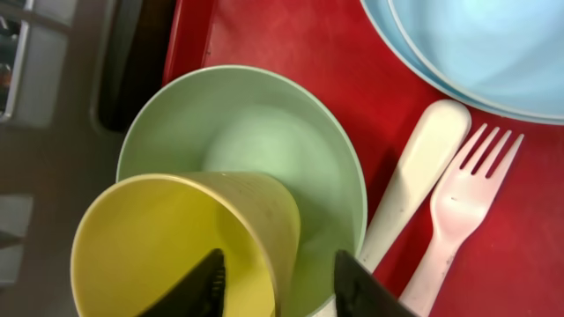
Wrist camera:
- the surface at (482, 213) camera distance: 135 millimetres
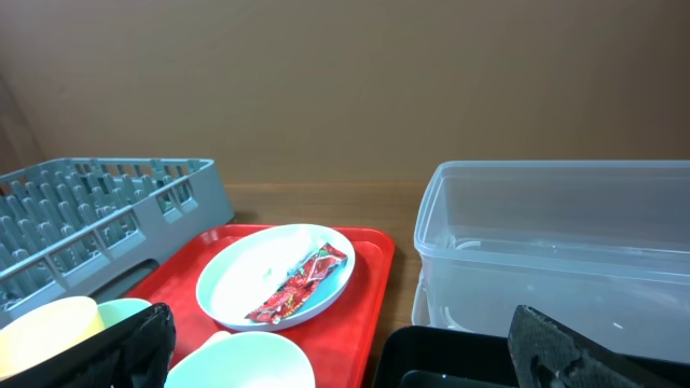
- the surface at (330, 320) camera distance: 348 millimetres
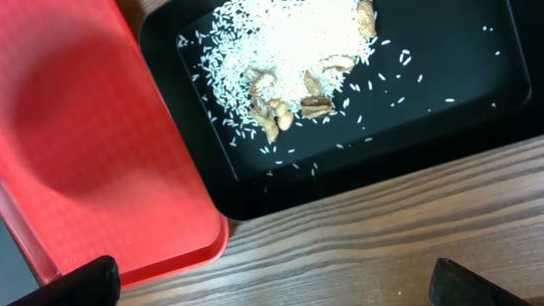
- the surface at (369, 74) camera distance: 255 millimetres
